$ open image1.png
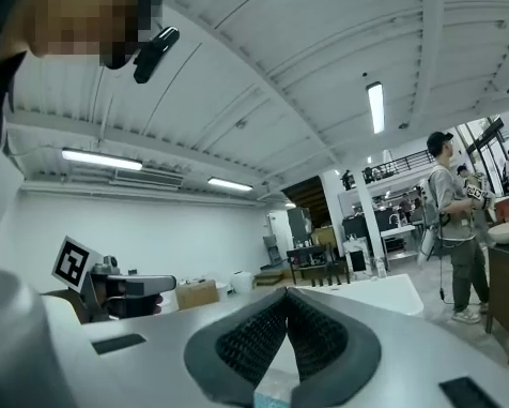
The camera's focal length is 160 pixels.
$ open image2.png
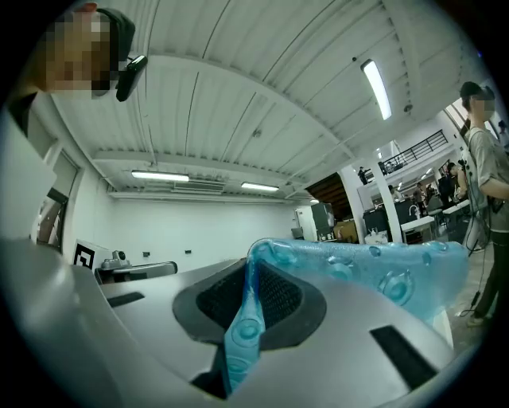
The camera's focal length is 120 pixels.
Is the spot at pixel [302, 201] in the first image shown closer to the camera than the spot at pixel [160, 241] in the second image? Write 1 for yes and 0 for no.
0

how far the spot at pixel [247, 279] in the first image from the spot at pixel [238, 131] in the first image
approximately 11.7 feet

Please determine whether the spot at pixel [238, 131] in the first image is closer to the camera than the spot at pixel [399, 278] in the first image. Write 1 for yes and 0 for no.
0

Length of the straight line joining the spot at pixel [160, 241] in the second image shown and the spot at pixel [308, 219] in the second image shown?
approximately 20.0 feet

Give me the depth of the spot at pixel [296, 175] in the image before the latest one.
approximately 14.7 feet

